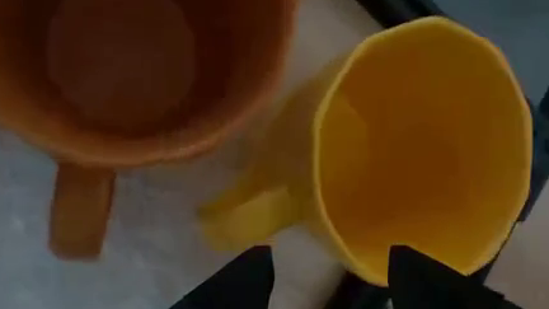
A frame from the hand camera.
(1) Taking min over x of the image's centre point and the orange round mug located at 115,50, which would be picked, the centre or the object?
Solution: the object
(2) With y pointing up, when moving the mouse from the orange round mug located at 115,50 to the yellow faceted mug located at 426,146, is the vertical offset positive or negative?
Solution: negative
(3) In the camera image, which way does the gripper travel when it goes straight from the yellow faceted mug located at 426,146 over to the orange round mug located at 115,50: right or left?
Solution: left
